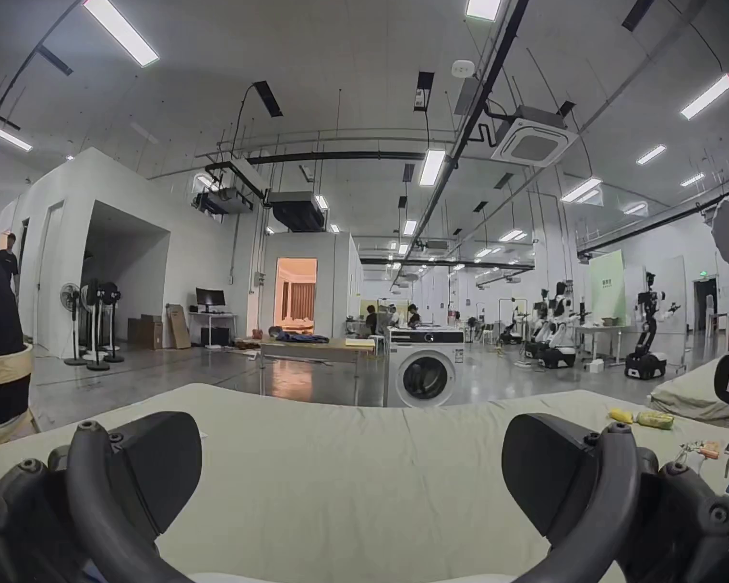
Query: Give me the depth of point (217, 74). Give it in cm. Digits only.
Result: 362.4
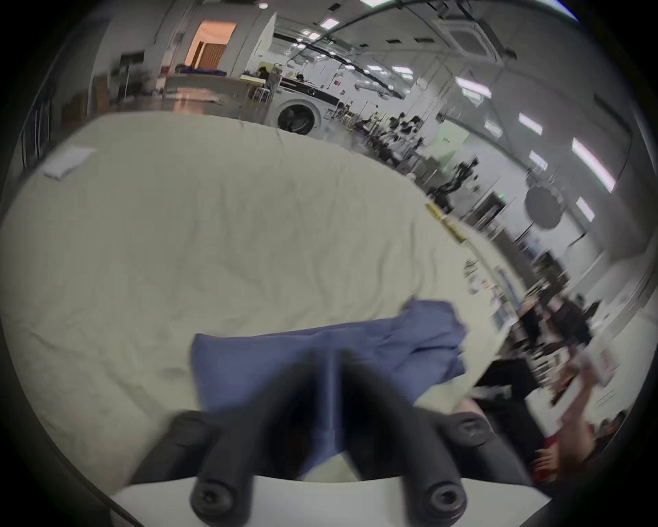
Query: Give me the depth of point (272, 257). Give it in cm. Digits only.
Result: 29.0
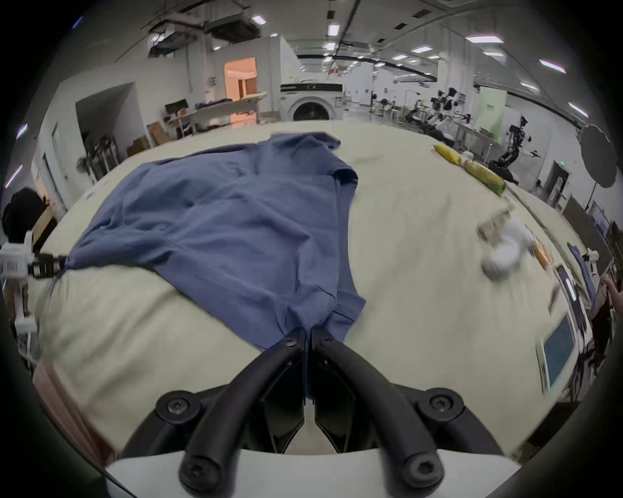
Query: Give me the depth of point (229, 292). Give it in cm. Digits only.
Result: 12.3
